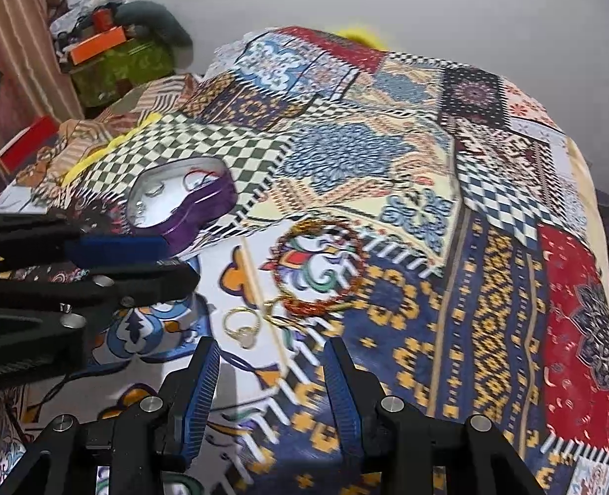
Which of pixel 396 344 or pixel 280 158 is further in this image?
pixel 280 158

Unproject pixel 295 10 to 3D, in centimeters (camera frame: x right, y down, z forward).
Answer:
(-0.1, -107.0, 106.9)

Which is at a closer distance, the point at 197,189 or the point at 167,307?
the point at 167,307

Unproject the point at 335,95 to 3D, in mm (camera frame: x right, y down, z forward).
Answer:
(60, -266, 487)

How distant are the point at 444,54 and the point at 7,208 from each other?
5.328 feet

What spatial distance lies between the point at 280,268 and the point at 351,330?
2.12 inches

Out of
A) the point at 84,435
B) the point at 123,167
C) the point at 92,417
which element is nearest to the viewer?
the point at 84,435

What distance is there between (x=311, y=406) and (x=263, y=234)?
0.11m

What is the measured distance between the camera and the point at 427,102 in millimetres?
525

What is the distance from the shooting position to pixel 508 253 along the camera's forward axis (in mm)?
201

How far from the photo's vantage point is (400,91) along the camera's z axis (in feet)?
1.77

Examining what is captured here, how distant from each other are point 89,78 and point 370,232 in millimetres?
1728

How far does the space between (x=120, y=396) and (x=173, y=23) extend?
1704 mm

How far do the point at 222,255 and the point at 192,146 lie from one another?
0.677 ft

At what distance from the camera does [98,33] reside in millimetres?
923

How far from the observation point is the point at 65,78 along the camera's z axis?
1123 millimetres

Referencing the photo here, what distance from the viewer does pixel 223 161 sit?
0.25 metres

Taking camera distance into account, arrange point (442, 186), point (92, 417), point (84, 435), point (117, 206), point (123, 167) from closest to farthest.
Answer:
point (84, 435)
point (92, 417)
point (442, 186)
point (117, 206)
point (123, 167)

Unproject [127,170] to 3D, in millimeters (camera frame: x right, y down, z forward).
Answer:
(-201, -93, 303)

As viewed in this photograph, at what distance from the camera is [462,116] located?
480 millimetres

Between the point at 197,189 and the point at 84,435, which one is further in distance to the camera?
the point at 197,189

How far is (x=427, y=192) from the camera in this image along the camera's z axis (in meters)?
0.21

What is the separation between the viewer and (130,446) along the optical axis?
0.05m
